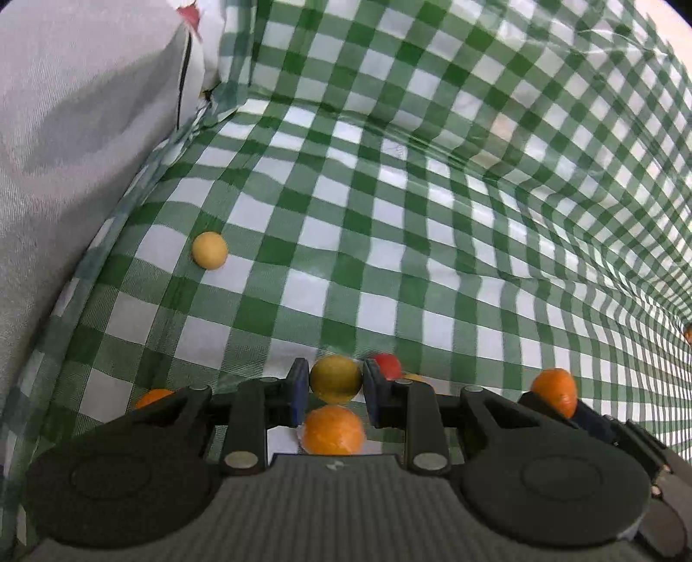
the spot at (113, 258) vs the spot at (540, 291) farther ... the spot at (540, 291)
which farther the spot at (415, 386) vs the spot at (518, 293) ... the spot at (518, 293)
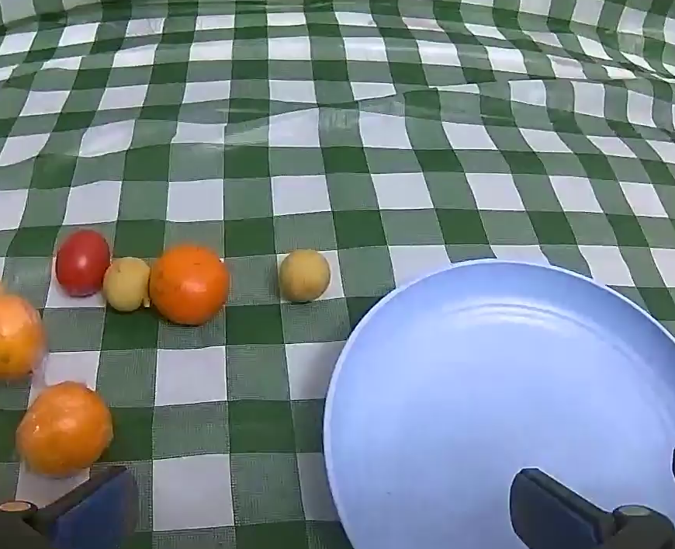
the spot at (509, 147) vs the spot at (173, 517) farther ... the spot at (509, 147)
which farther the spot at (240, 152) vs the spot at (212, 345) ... the spot at (240, 152)
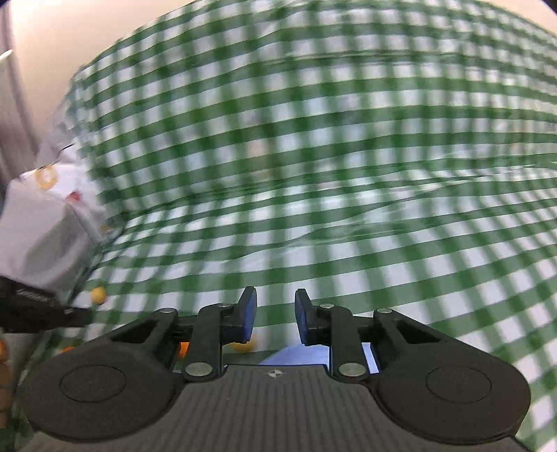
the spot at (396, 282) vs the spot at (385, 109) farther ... the spot at (385, 109)
